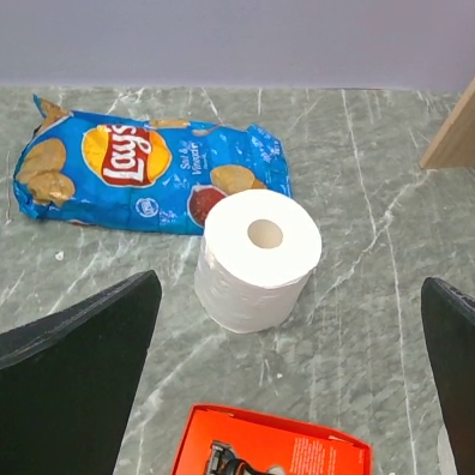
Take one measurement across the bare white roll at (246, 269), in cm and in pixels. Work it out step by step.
Real span ≈ 14.5 cm
Edge pixels: (220, 323), (284, 196)
Apparent span = sqrt((284 - 220)^2 + (323 - 196)^2) = 142 px
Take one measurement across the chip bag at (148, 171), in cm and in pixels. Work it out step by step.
Real span ≈ 30.3 cm
Edge pixels: (22, 155), (291, 191)
Apparent span = sqrt((291 - 22)^2 + (191 - 155)^2) = 271 px
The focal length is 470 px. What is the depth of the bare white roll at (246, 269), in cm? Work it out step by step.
Depth = focal length * real span / apparent span = 470 * 14.5 / 142 = 48.0 cm
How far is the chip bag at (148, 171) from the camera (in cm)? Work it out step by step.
Depth = focal length * real span / apparent span = 470 * 30.3 / 271 = 52.5 cm
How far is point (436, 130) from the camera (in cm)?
81.1
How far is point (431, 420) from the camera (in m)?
0.49
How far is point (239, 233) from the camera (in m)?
0.44
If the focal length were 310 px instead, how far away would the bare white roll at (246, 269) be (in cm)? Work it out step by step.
Depth = focal length * real span / apparent span = 310 * 14.5 / 142 = 31.7 cm
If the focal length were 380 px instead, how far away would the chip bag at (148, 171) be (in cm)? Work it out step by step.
Depth = focal length * real span / apparent span = 380 * 30.3 / 271 = 42.5 cm
